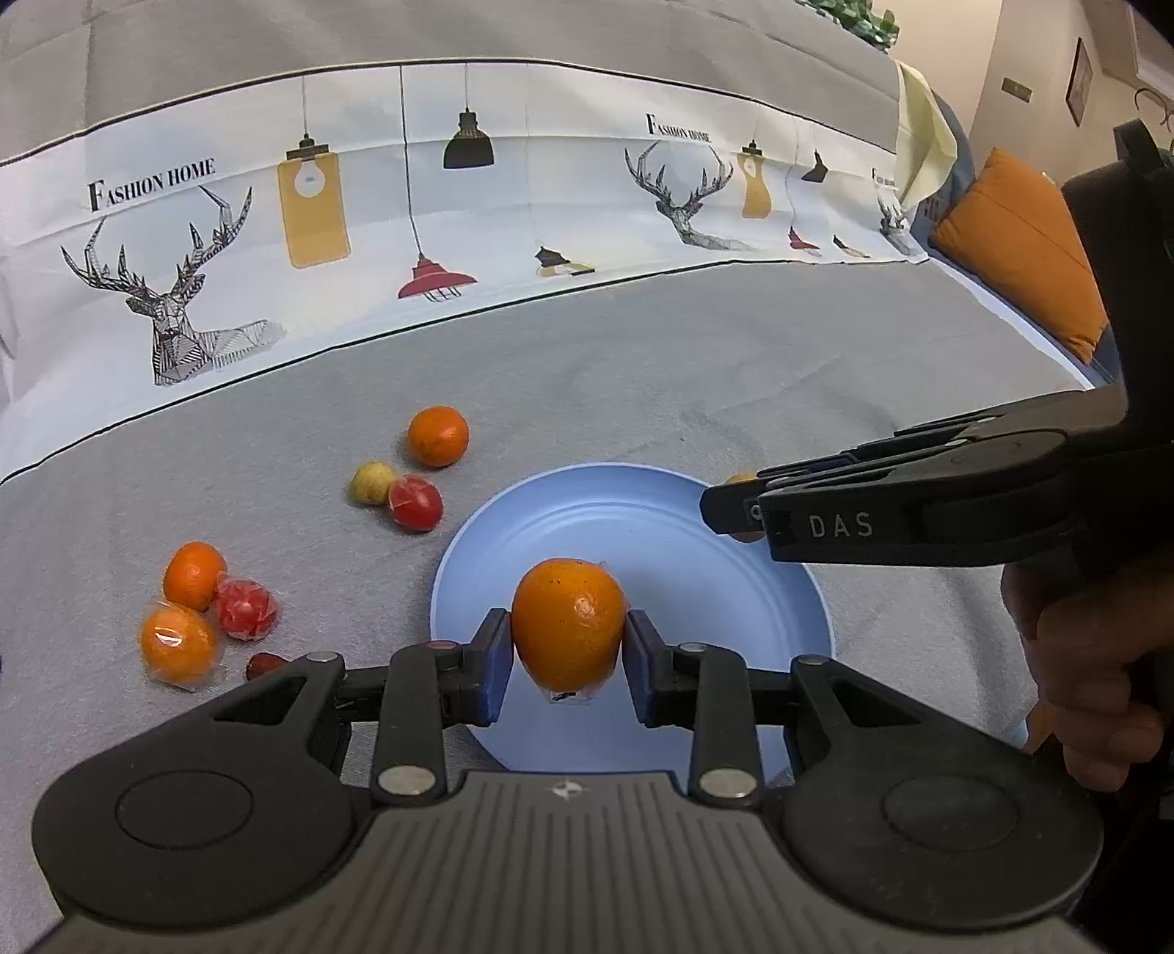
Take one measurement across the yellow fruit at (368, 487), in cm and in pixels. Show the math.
Actual size ≈ 2.8 cm
Endpoints: (362, 505), (379, 461)
Apparent size = √((379 − 362)² + (505 − 461)²) = 47 px
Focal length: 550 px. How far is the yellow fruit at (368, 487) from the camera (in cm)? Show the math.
Depth = focal length × actual size ÷ apparent size = 550 × 2.8 ÷ 47 = 32.8 cm
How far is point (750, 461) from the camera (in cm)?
37.7
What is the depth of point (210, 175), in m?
0.357
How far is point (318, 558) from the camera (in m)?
0.278
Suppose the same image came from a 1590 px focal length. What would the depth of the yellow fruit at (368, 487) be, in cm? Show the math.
Depth = focal length × actual size ÷ apparent size = 1590 × 2.8 ÷ 47 = 94.7 cm
